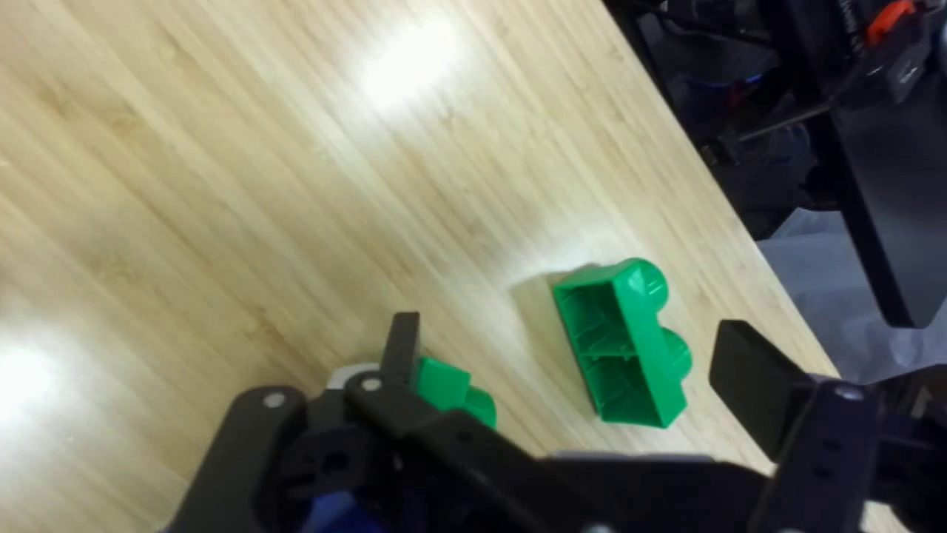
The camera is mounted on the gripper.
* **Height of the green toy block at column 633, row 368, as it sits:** 31 millimeters
